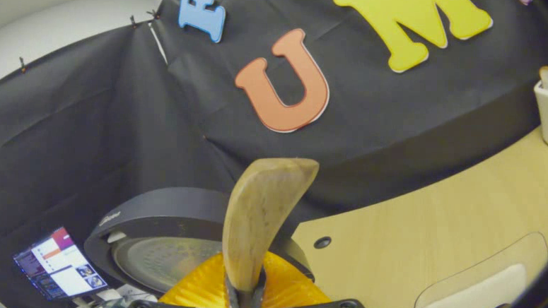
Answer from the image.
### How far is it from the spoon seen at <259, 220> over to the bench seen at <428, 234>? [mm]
approximately 515mm

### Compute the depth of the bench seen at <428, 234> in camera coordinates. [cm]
approximately 41.1cm

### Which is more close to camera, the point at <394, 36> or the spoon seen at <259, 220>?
the spoon seen at <259, 220>

